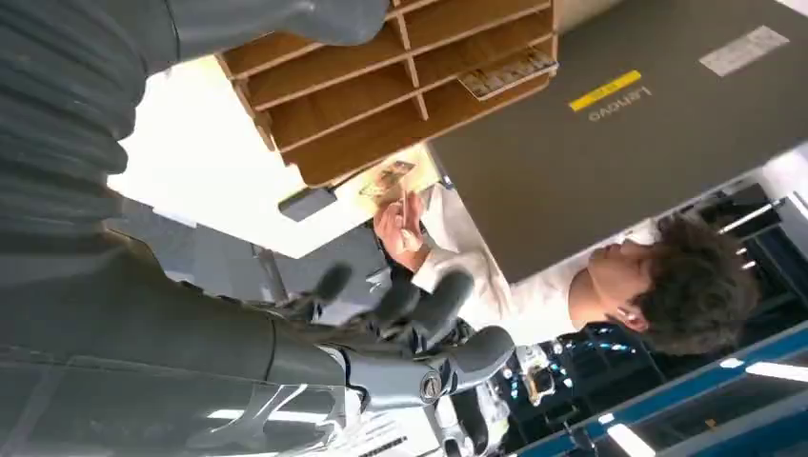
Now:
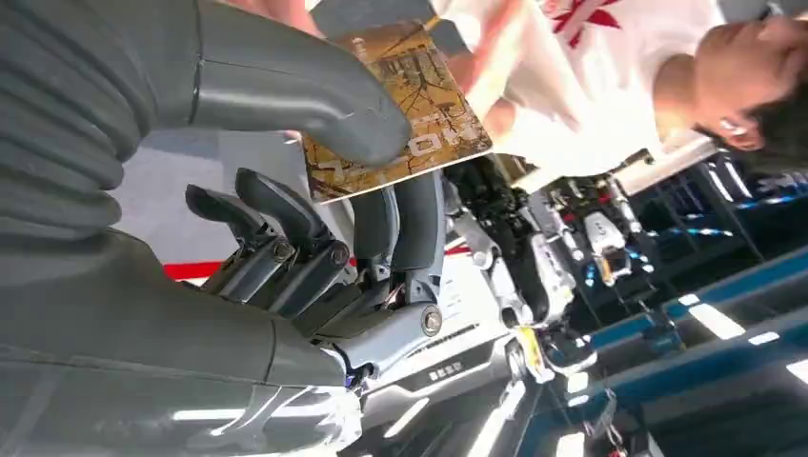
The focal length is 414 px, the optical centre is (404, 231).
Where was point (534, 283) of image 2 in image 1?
[474, 414]
